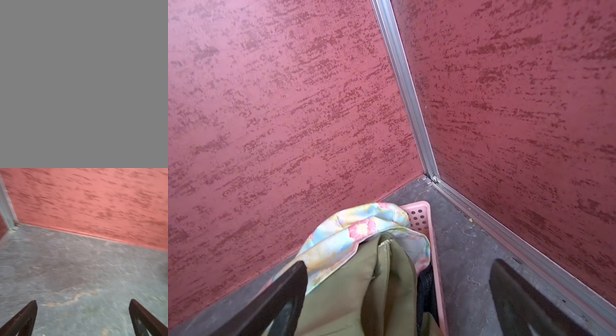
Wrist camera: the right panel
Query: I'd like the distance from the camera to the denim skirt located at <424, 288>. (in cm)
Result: 25.5cm
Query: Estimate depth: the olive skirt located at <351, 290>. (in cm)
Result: 20.8cm
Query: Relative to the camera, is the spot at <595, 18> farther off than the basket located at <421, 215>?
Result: No
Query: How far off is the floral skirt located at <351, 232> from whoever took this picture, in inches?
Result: 13.2in
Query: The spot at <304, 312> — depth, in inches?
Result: 8.5in
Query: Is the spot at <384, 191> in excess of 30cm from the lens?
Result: Yes
